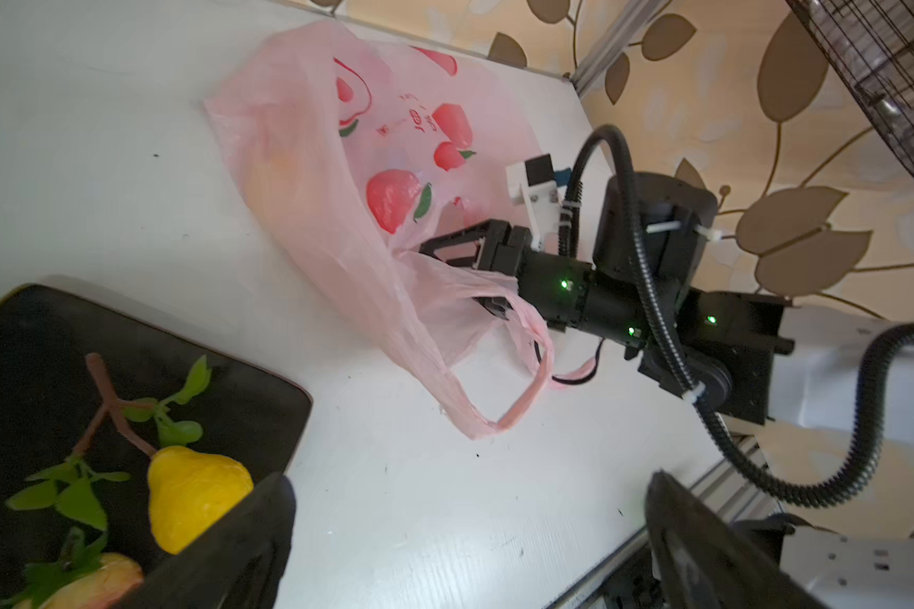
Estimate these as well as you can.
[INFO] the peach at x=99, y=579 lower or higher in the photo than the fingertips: Lower.
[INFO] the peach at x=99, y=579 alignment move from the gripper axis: Left by 19.6 cm; down by 12.1 cm.
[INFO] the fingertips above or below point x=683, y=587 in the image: Above.
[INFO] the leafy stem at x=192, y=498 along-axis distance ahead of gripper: 7.5 cm.
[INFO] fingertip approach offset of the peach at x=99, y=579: 4.4 cm.
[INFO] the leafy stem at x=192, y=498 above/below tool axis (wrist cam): Down by 10.5 cm.
